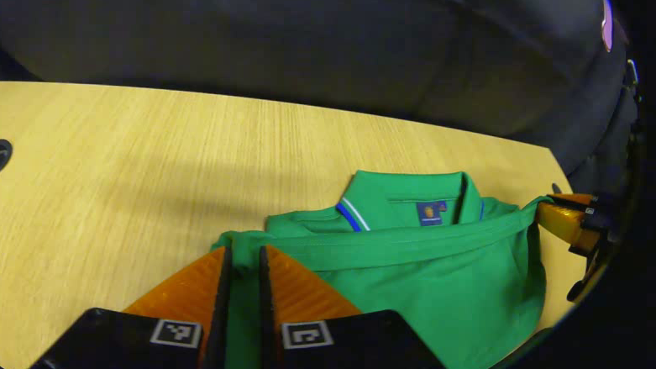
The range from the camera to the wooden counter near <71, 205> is 132 mm.
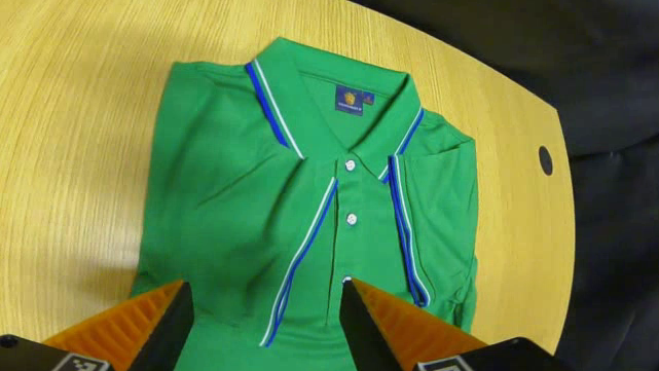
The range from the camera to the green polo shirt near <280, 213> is 229 mm.
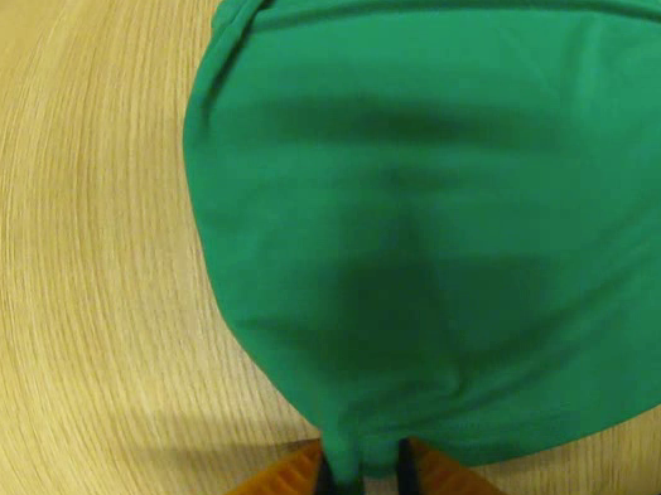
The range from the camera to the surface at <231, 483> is 125 mm.
